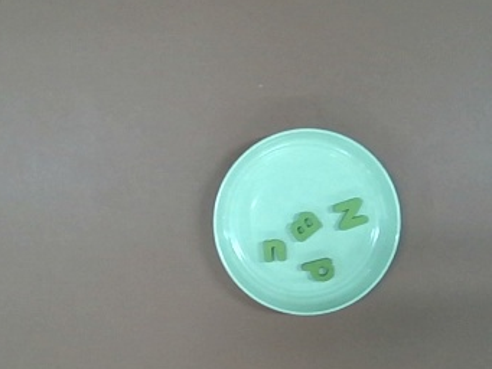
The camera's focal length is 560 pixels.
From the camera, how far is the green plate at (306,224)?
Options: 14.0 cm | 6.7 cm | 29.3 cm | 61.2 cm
61.2 cm
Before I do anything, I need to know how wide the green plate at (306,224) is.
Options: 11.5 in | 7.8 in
7.8 in
